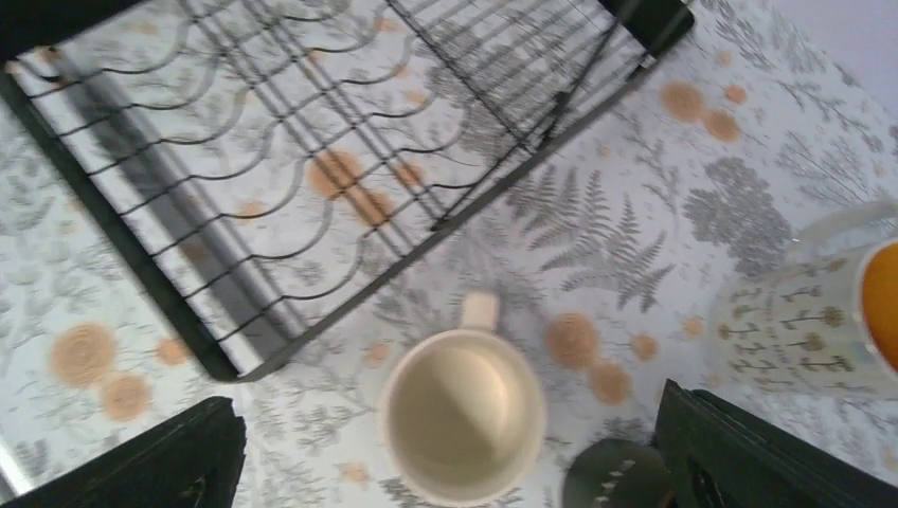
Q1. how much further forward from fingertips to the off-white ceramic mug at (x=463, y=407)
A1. 16.7 cm

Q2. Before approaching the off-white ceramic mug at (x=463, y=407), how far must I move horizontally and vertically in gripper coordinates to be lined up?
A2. 0.2 cm to the right / 15.5 cm down

